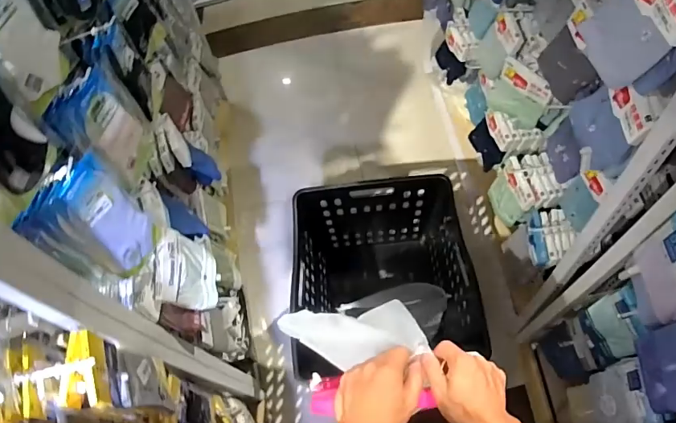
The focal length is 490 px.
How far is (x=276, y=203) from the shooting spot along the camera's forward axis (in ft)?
6.410

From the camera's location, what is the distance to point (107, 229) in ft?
2.259

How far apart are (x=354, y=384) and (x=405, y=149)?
1.521m

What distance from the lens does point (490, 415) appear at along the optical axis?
1.632ft

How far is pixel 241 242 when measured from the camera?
189.0 cm

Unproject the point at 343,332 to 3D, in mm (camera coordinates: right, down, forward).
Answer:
(7, 186, 746)

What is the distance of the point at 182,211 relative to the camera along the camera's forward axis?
1062 millimetres

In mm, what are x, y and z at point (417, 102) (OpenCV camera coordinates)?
(325, -473, 2063)

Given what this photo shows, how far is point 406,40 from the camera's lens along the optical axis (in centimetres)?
214.9

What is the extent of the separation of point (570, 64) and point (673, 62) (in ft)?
1.028

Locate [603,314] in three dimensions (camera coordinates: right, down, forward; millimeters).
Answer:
(518, 193, 851)

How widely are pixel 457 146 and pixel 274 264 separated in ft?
2.734

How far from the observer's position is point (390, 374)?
1.731 feet

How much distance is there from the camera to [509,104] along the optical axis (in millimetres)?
1113

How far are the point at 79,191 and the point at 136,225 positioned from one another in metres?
0.149

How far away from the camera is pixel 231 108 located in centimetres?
227.9
